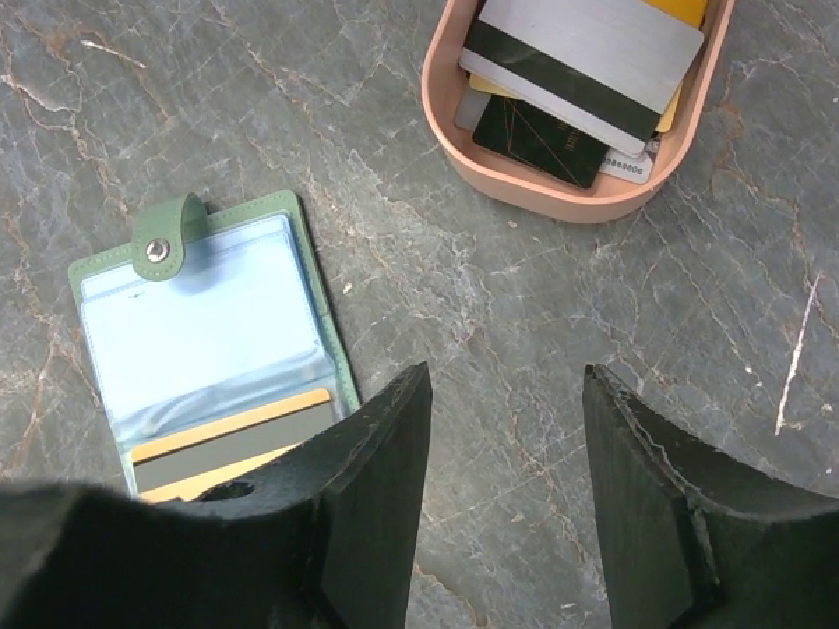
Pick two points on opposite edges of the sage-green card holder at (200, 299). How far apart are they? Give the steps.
Physical span ≈ 10.1 cm
Opposite edges: (92, 365), (323, 289)
Apparent span = sqrt((323 - 92)^2 + (365 - 289)^2) = 243 px
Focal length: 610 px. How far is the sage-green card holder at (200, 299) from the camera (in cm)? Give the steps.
Depth = focal length * physical span / apparent span = 610 * 10.1 / 243 = 25.4 cm
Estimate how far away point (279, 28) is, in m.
0.27
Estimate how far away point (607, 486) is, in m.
0.11
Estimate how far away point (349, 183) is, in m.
0.26
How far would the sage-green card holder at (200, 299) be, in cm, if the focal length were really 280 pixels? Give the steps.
Depth = focal length * physical span / apparent span = 280 * 10.1 / 243 = 11.6 cm
